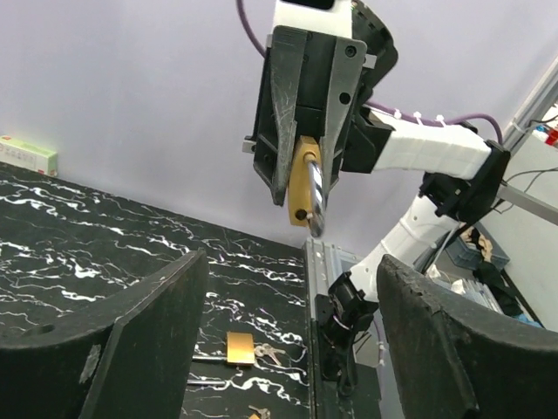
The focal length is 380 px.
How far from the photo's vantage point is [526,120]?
2.451 feet

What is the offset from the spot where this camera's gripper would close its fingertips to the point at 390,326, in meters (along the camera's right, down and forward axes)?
(0.033, 0.020, -0.025)

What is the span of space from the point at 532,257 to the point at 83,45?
2.929 metres

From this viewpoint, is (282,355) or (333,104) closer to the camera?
(333,104)

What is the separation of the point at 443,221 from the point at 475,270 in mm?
2446

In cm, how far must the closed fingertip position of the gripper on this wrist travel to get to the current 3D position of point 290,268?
72.0

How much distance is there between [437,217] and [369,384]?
336mm

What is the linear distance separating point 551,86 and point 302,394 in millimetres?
742

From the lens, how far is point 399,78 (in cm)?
74.0

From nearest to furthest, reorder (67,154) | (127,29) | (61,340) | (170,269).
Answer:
(61,340) → (170,269) → (127,29) → (67,154)

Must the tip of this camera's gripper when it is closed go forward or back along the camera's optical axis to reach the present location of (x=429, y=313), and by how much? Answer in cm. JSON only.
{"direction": "back", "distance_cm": 6.1}

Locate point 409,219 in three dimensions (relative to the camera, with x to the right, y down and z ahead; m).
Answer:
(0.206, 0.016, 0.585)

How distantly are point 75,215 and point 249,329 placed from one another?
415 millimetres

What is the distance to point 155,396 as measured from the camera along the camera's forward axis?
0.097 m

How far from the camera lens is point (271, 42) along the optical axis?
25.0 cm

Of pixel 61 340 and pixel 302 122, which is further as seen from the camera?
pixel 302 122

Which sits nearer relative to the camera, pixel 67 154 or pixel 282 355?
pixel 282 355

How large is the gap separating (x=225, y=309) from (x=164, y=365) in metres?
0.617

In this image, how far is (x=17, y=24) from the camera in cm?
71.0

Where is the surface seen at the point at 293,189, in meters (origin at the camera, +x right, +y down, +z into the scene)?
(0.008, -0.011, 0.214)

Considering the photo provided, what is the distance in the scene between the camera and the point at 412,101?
29.98 inches

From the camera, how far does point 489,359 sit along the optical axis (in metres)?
0.061

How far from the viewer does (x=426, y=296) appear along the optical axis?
0.095 m

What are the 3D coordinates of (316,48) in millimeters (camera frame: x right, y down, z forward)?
(26, -112, 261)

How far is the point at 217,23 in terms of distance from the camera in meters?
0.699

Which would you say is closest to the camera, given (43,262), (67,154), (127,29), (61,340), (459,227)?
(61,340)

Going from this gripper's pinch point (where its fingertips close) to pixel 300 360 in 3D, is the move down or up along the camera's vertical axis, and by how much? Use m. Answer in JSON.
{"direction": "down", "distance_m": 0.250}
